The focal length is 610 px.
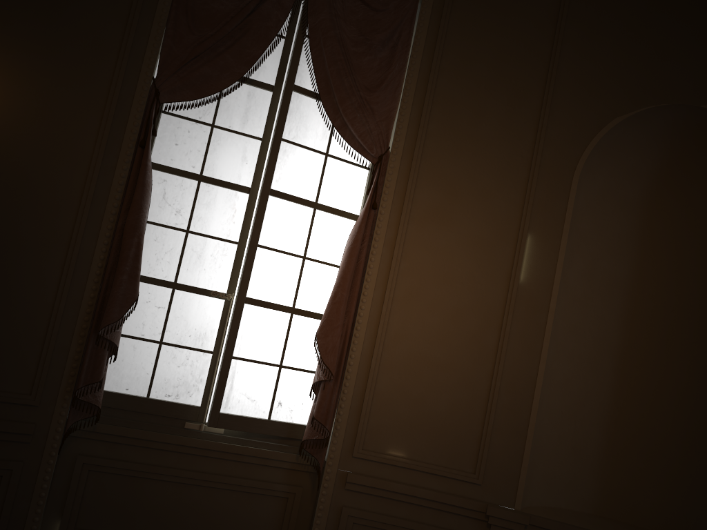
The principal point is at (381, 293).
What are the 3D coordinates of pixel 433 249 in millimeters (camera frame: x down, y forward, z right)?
(-244, 3403, 286)

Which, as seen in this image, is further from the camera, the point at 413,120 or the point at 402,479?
the point at 413,120

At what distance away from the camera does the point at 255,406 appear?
3.39 meters

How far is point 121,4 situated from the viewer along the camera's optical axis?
3076mm

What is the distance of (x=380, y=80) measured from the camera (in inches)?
137

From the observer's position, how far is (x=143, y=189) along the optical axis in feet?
9.91

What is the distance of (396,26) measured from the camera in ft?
11.4

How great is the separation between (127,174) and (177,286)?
0.65 metres

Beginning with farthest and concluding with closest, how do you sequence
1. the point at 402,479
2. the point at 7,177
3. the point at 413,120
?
the point at 413,120 > the point at 402,479 > the point at 7,177

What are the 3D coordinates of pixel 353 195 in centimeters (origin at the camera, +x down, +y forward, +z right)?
(-58, 364, -17)

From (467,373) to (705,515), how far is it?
1359 mm

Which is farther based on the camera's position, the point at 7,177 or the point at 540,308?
the point at 540,308

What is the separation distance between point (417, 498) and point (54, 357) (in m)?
1.95

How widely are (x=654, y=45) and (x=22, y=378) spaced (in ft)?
12.0

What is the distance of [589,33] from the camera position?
3.45 meters

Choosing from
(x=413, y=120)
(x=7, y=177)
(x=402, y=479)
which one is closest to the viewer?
(x=7, y=177)

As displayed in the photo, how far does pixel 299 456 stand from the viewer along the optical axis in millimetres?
3460

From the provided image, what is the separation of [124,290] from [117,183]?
0.55 m

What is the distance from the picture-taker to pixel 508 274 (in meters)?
3.35

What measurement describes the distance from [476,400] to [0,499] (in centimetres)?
234

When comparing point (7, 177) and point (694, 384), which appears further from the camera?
point (694, 384)

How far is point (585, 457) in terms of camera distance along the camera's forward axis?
3.50 meters

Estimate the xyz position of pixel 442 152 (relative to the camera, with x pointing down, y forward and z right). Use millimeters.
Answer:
(-798, 3462, 346)
